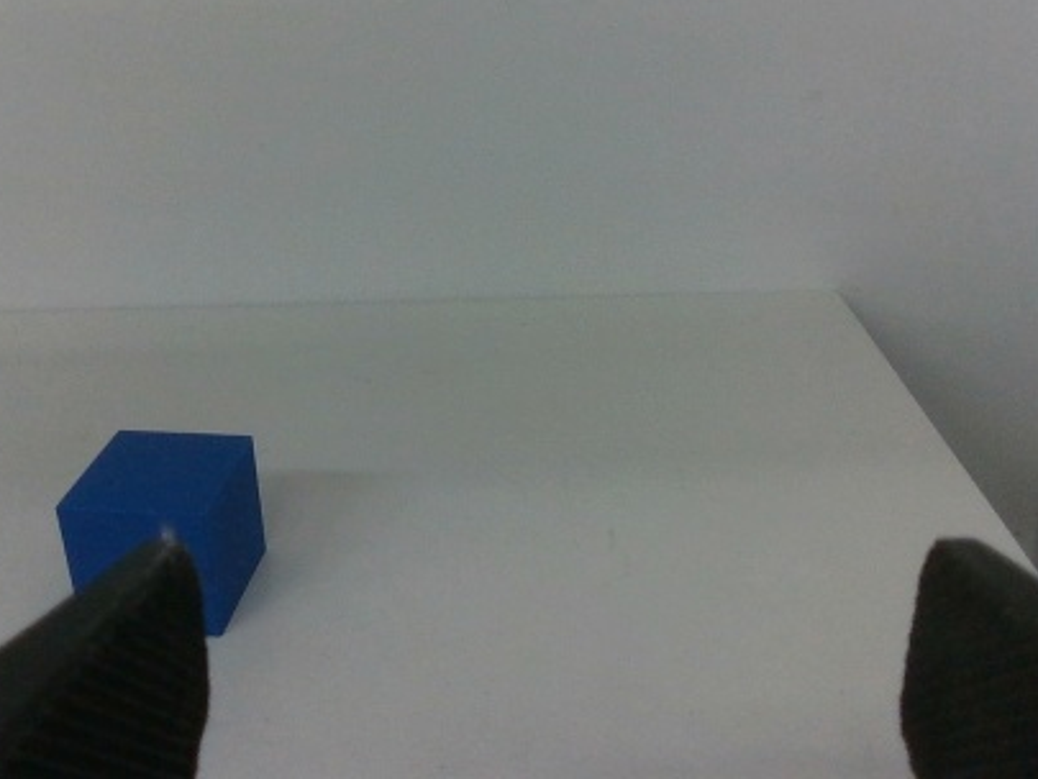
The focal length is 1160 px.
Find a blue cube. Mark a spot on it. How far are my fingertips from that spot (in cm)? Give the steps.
Where the fingertips would meet: at (559, 624), depth ≈ 11.9 cm
Blue cube: at (167, 480), depth ≈ 39.5 cm
Forward = object depth − fingertip depth = 39.5 − 11.9 = 27.6 cm
Right of the fingertips ≈ -11.8 cm
Down from the fingertips ≈ 2.5 cm
Straight-line distance = √(forward² + right² + down²) = √(27.6² + (-11.8)² + 2.5²) = 30.1 cm
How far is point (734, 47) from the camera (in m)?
0.609
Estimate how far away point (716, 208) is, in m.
0.648
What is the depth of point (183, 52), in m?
0.602
